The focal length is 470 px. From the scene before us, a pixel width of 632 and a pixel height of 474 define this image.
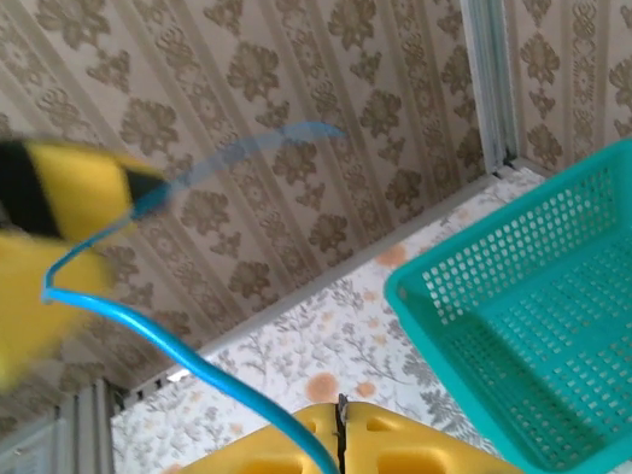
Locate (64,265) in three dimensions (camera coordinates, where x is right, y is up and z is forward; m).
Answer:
(-0.068, -0.008, 0.130)

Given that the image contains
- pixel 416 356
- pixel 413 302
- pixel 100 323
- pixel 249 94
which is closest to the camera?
pixel 413 302

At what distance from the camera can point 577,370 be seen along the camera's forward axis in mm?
459

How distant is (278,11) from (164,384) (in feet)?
1.704

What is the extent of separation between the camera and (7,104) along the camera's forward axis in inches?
19.60

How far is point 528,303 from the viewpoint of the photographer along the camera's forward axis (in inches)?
20.97

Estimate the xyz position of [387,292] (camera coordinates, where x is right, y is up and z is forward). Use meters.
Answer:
(0.075, -0.058, 0.488)

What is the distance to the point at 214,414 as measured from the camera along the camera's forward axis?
0.587 m

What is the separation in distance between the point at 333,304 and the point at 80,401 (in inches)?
15.73

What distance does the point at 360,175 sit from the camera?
28.01 inches

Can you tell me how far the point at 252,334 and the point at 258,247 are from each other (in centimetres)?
12.8

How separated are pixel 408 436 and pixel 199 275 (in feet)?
2.105

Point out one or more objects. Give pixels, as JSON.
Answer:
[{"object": "blue cable", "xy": [186, 362]}]

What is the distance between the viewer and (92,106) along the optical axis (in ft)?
1.734

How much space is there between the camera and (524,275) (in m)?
0.547

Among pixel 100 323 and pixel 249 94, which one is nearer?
pixel 249 94

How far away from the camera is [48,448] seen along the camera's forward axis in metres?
0.645

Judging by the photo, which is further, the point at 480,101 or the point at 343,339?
the point at 480,101
